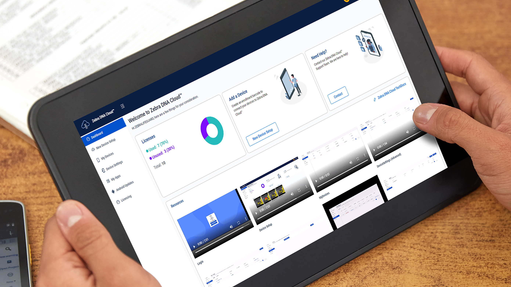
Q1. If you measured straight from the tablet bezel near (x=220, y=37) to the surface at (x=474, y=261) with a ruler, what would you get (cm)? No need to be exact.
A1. 24

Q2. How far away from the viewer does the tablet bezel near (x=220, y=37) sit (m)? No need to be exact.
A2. 0.39

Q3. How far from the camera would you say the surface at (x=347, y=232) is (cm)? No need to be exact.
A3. 42

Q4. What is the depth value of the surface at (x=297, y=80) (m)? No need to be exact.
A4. 0.40

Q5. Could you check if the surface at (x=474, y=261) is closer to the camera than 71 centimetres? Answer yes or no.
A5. yes

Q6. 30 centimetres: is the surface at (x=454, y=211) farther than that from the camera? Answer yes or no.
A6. yes

